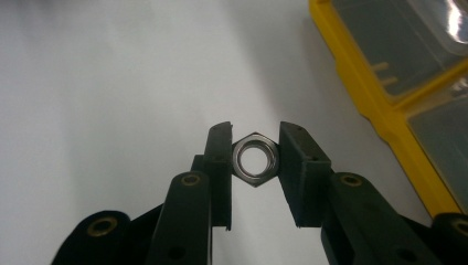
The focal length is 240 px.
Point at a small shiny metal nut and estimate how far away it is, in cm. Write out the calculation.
Pixel: (255, 140)
Endpoints: (256, 133), (256, 186)
Apparent size = 186 − 133 = 53 px
Actual size ≈ 2.0 cm
Distance = focal length × actual size / apparent size = 240 × 2.0 / 53 = 9.1 cm
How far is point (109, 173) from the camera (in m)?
0.193
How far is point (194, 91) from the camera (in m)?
0.220
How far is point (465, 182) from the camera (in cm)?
16.2
